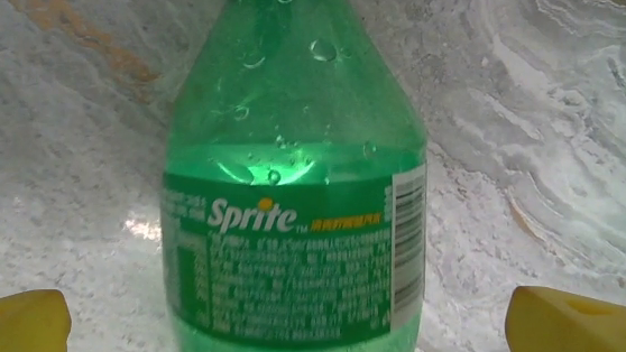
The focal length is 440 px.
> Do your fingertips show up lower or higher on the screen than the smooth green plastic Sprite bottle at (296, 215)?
Lower.
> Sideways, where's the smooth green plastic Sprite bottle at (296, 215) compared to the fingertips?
0.002 m to the right.
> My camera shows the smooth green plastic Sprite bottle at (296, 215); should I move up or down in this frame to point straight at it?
Up.
